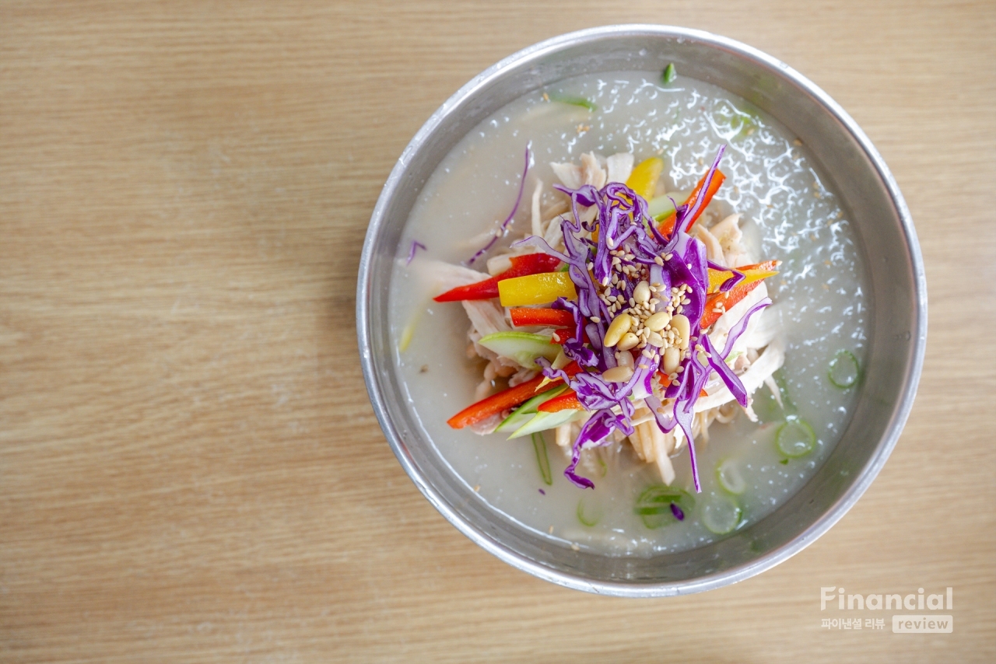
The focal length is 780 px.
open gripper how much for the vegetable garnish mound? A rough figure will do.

The vegetable garnish mound is approximately 0.11 m in width.

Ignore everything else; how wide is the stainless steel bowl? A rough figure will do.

The real width of the stainless steel bowl is roughly 0.21 m.

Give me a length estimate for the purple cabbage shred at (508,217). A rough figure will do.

Based on the photo, the length of the purple cabbage shred at (508,217) is estimated at 0.05 m.

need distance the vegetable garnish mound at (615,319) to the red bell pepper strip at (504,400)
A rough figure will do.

The Euclidean distance from the vegetable garnish mound at (615,319) to the red bell pepper strip at (504,400) measures 0.05 m.

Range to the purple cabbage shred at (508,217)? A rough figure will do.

In this image, the depth of the purple cabbage shred at (508,217) is roughly 0.30 m.

